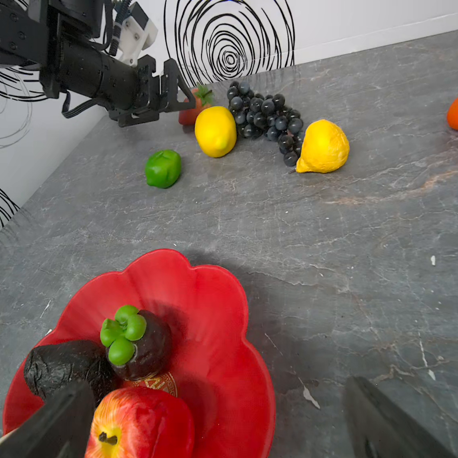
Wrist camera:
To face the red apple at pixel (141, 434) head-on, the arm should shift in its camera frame down.
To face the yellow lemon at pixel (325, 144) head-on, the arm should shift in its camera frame up.
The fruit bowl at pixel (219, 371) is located 0.154 metres from the end effector's fingertips.
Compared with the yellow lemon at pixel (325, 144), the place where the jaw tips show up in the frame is lower.
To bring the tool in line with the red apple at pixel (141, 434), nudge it left.
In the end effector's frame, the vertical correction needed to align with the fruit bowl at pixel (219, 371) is 0.117 metres down.
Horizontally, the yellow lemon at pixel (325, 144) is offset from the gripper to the right.
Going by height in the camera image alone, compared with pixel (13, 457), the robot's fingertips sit higher.
